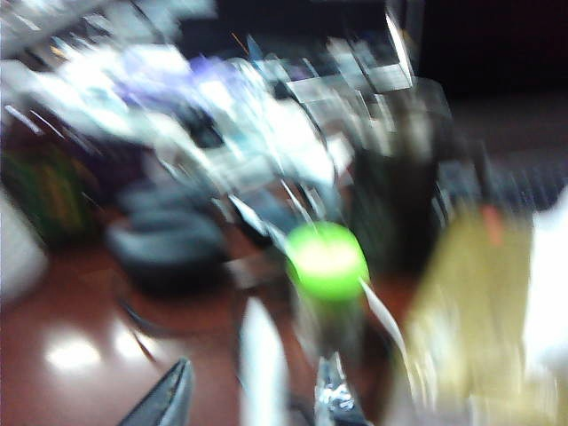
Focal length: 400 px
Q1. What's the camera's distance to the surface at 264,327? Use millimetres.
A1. Roughly 326 millimetres

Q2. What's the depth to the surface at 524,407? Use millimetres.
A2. Roughly 164 millimetres

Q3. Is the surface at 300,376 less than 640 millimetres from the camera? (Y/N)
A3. Y

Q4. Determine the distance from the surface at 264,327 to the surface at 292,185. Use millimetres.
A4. Roughly 202 millimetres

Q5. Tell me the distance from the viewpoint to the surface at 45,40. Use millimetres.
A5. Roughly 472 millimetres

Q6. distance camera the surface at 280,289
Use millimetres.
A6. Roughly 365 millimetres

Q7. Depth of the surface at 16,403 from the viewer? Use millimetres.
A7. Roughly 271 millimetres

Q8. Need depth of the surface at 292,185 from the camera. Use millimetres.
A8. Roughly 482 millimetres

